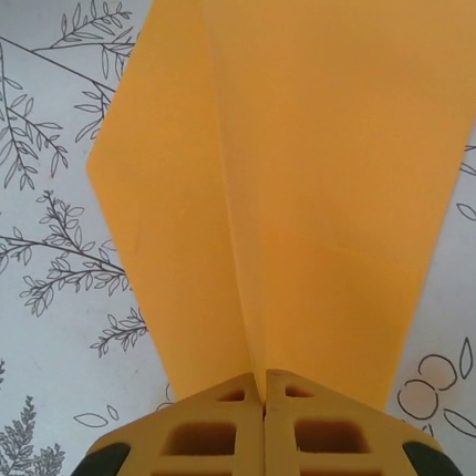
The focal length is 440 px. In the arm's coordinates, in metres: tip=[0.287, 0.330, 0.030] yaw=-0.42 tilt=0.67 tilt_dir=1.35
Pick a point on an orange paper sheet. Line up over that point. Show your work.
Orange paper sheet: at (275, 164)
Where the gripper would land: (273, 385)
Offset right in the image ≈ 0.002 m
Offset up in the image ≈ 0.055 m
Image right, in the arm's axes = (cos(yaw), sin(yaw)) = (cos(-0.42), sin(-0.42)) = (0.913, -0.408)
Image up, in the arm's axes = (-sin(yaw), cos(yaw)) = (0.408, 0.913)
Move = offset right · image right + offset up · image up = 0.002 · (0.913, -0.408) + 0.055 · (0.408, 0.913) = (0.024, 0.049) m
New position = tip + move = (0.287, 0.330) + (0.024, 0.049) = (0.311, 0.379) m
Length of the move = √(0.024² + 0.049²) = 0.055 m
Lined up already (within 0.02 m)? 0.055 ≥ 0.02, so no
